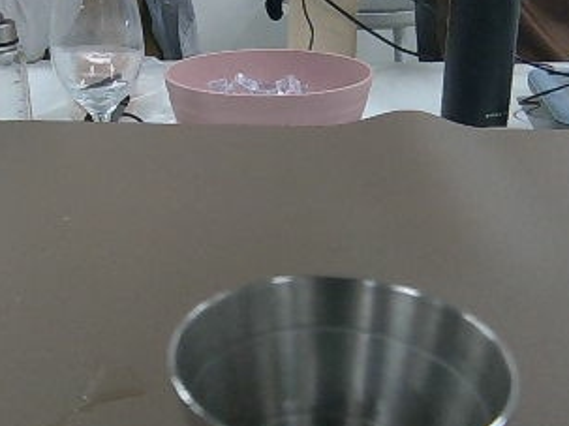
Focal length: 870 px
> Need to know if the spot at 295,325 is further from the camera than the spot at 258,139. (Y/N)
N
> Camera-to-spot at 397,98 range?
1098mm
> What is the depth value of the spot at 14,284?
391mm
